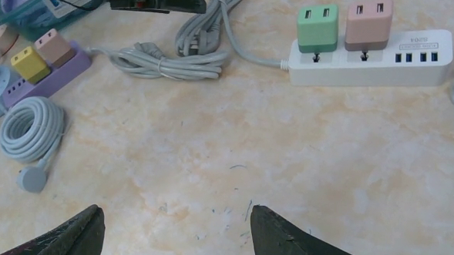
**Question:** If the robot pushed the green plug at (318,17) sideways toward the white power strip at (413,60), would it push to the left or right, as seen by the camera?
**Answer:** Right.

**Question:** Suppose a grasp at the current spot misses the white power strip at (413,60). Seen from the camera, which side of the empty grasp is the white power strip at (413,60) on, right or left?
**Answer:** Right.

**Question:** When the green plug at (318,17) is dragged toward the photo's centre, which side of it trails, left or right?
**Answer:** Right.

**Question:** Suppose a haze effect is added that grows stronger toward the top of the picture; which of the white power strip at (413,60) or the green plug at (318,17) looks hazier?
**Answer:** The green plug.

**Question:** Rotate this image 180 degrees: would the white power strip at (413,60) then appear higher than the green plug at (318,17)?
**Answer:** Yes.

